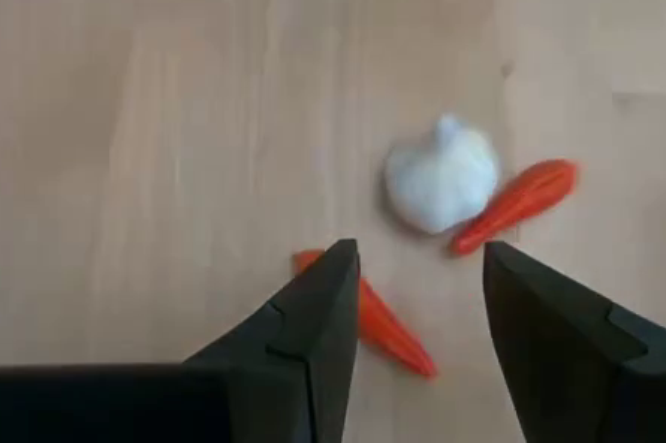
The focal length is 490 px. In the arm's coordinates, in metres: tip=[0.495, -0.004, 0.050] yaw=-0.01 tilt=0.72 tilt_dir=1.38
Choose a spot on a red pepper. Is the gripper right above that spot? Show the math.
Red pepper: at (385, 324)
Going straight down, the gripper lands at: (381, 291)
Offset right in the image ≈ 0.000 m
Offset up in the image ≈ -0.011 m
Image right, in the arm's axes = (cos(yaw), sin(yaw)) = (cos(-0.01), sin(-0.01)) = (1.000, -0.010)
Image up, in the arm's axes = (-sin(yaw), cos(yaw)) = (0.010, 1.000)
Move = offset right × image right + offset up × image up = 0.000 × (1.000, -0.010) + (-0.011) × (0.010, 1.000) = (0.000, -0.011) m
New position = tip + move = (0.495, -0.004) + (0.000, -0.011) = (0.495, -0.015) m
Distance to move = √(0.000² + (-0.011)²) = 0.011 m
Lined up (within 0.02 m)? 0.011 < 0.02, so yes
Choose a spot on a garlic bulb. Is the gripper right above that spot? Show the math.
Garlic bulb: at (440, 177)
Going straight down, the gripper lands at: (381, 291)
Offset right in the image ≈ 0.014 m
Offset up in the image ≈ 0.030 m
Image right, in the arm's axes = (cos(yaw), sin(yaw)) = (cos(-0.01), sin(-0.01)) = (1.000, -0.010)
Image up, in the arm's axes = (-sin(yaw), cos(yaw)) = (0.010, 1.000)
Move = offset right × image right + offset up × image up = 0.014 × (1.000, -0.010) + 0.030 × (0.010, 1.000) = (0.014, 0.030) m
New position = tip + move = (0.495, -0.004) + (0.014, 0.030) = (0.509, 0.026) m
Distance to move = √(0.014² + 0.030²) = 0.033 m
Lined up (within 0.02 m)? 0.033 ≥ 0.02, so no
